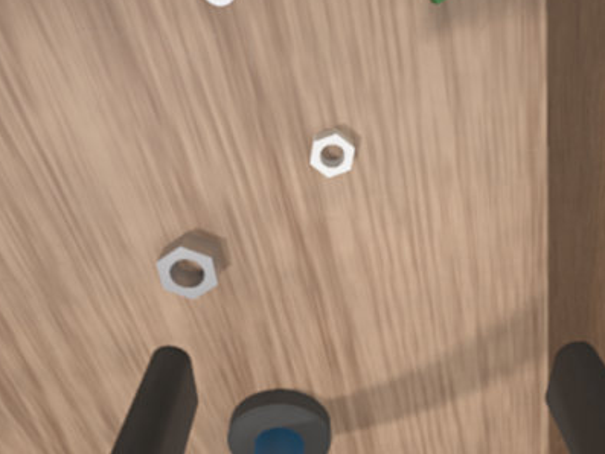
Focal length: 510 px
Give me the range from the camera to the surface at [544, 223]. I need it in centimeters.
36.1 cm, roughly.
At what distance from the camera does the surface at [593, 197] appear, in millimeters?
It's about 1262 mm away.
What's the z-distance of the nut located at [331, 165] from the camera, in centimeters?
I'd say 33.5 cm.
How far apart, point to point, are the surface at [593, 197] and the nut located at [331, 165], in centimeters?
It comes to 117.5 cm.
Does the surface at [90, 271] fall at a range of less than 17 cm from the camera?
no
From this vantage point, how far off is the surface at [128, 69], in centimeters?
Depth: 31.7 cm.
